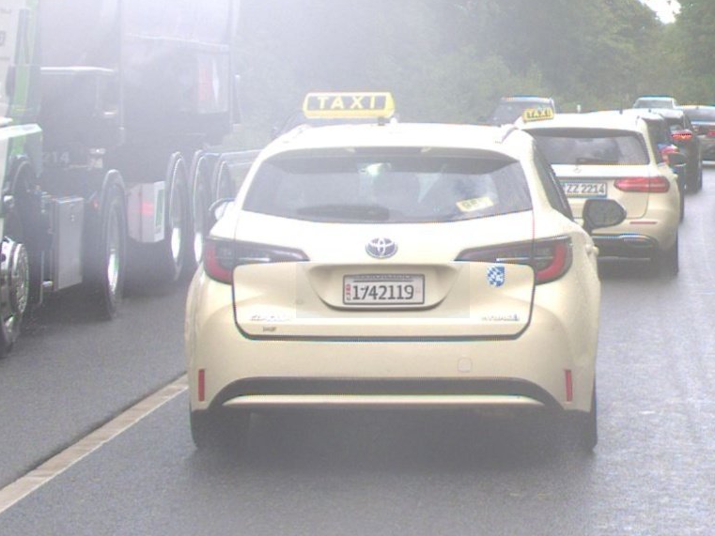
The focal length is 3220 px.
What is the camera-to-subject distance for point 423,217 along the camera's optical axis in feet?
44.3

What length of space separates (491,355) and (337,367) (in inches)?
24.3

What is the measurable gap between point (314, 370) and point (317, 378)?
0.13 feet

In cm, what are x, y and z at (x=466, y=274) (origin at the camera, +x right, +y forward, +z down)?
(43, 1280, 3)

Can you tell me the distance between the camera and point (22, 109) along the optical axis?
18941 mm

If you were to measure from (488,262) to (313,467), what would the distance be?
1.12 m

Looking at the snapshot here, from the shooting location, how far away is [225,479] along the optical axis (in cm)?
1306

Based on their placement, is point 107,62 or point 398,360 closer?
point 398,360

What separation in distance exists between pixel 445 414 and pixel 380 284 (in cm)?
58

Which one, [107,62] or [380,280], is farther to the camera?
[107,62]

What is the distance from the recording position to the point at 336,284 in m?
12.9

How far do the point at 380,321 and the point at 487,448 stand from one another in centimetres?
66

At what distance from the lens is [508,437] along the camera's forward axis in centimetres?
1299

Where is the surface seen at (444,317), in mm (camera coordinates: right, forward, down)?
(347, 12838, 196)

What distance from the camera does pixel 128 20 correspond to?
75.5 ft

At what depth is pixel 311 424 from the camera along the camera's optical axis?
1300 centimetres

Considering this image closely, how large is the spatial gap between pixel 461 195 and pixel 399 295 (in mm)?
1998

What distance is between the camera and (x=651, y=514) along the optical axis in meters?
12.0

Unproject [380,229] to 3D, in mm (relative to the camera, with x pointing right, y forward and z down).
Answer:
(90, 12847, -152)

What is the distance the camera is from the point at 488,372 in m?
12.8
